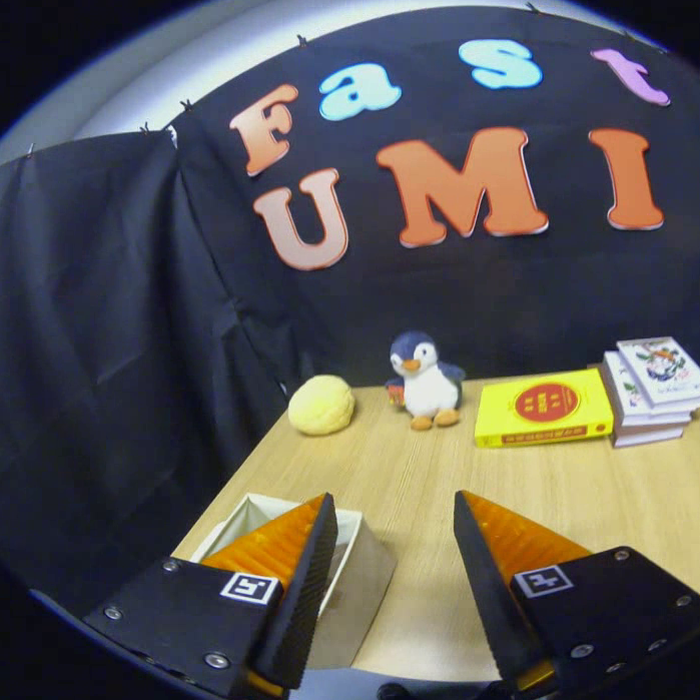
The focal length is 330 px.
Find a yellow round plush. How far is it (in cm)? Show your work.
Location: (321, 405)
Endpoints: (287, 405), (355, 405)
Size in the image = 355 - 287 = 68 px
Physical size ≈ 16.2 cm
Distance = focal length * physical size / size in the image = 330 * 16.2 / 68 = 78.6 cm
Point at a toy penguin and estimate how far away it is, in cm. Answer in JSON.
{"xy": [425, 381], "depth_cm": 70.9}
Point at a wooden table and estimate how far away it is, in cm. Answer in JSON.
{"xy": [640, 502], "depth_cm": 37.0}
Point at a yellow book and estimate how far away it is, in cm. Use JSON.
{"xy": [542, 409], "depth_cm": 59.5}
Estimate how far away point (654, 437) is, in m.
0.459
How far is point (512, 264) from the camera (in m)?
0.727
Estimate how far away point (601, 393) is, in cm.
55.5
